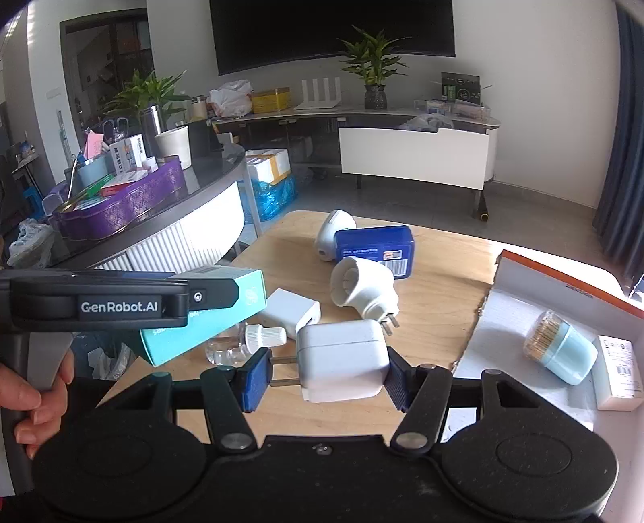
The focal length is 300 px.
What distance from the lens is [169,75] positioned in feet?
5.41

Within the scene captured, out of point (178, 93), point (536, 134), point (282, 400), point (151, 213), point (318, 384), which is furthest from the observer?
point (178, 93)

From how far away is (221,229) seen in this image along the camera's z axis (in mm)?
697

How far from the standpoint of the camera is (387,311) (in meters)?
0.28

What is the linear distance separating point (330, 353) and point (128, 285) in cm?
8.4

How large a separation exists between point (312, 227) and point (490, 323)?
1.012 feet

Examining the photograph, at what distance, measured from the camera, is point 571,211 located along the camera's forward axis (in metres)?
1.22

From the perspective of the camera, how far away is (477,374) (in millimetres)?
240

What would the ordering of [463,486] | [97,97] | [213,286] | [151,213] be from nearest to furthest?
[463,486] → [213,286] → [151,213] → [97,97]

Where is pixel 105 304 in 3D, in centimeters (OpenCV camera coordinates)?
(-8.3, 0.8, 9.2)

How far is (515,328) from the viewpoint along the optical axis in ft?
0.90

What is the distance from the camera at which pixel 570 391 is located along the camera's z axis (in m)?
0.20

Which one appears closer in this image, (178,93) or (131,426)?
(131,426)

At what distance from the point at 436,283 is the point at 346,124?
3.559 feet

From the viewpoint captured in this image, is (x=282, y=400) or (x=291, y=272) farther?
(x=291, y=272)

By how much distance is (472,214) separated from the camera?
4.134ft

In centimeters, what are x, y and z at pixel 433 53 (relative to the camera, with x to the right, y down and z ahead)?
(52.8, -110.9, 106.2)

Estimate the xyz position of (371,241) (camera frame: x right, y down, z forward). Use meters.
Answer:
(0.052, -0.045, 0.325)

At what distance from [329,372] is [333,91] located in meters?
1.67

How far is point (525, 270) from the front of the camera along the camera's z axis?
0.960 ft

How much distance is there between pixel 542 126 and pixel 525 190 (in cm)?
38.6

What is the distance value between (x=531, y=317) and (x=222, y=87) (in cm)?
174.1

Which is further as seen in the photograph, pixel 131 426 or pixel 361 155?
pixel 361 155
